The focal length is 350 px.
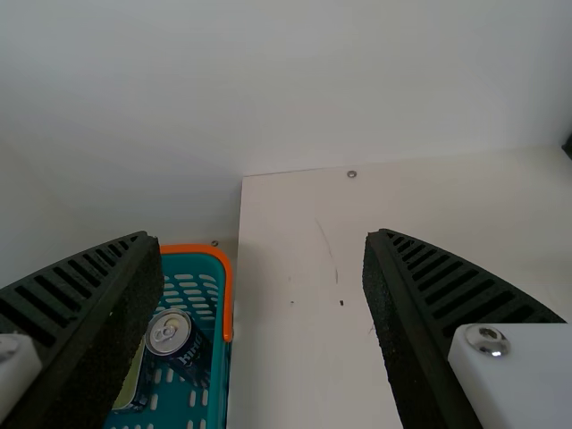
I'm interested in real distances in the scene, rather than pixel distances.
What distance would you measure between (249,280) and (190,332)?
9.2 centimetres

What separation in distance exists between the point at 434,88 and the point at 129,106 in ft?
1.301

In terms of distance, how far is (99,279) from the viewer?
9.2 centimetres

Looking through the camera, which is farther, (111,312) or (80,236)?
(80,236)

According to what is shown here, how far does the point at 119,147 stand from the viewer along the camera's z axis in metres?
0.503

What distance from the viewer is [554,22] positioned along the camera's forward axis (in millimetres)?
387

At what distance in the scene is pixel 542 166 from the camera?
0.492 metres

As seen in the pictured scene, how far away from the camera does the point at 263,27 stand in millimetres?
384

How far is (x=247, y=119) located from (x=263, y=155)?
0.212ft

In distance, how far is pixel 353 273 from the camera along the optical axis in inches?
16.80

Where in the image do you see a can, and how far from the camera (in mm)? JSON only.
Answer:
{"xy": [179, 344], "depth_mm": 386}

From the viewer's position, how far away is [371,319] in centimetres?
38.9

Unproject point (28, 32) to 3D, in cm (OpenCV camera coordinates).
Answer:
(-28.6, -19.5, 38.3)

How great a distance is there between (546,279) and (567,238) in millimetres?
70

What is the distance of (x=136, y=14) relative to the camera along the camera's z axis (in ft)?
1.220

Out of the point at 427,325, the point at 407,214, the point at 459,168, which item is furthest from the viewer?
the point at 459,168

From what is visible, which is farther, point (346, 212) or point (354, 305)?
point (346, 212)

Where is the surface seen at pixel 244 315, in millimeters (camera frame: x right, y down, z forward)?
(-49, 125, 411)
